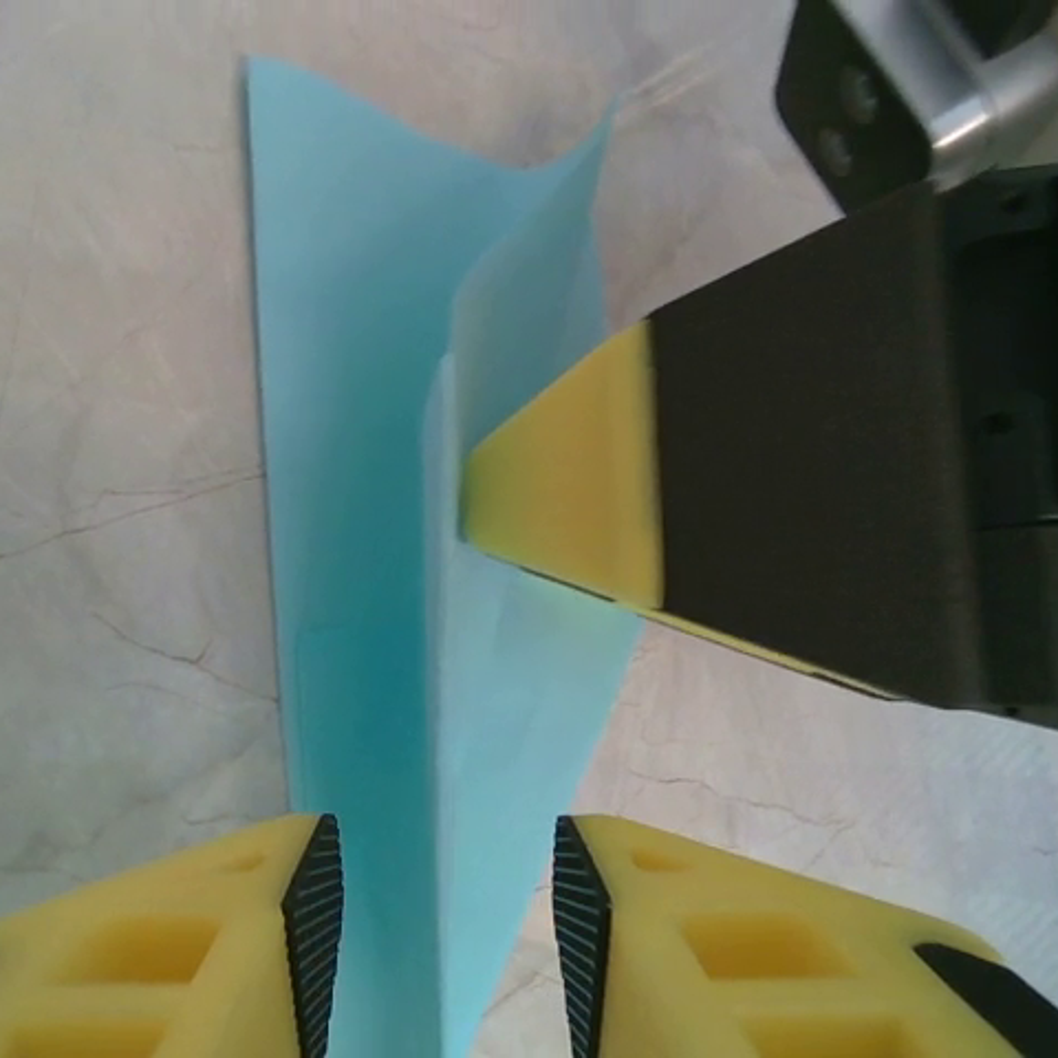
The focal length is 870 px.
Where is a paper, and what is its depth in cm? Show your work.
Position in the image: (364, 441)
Endpoints: (426, 137), (483, 1010)
Size in pixels = √((483 − 426)² + (1010 − 137)²) = 875 px
Actual size ≈ 16.4 cm
Depth = focal length × actual size / size in pixels = 870 × 16.4 / 875 = 16.3 cm
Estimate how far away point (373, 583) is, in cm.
14.8
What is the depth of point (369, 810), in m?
0.141
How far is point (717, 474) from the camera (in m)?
0.104
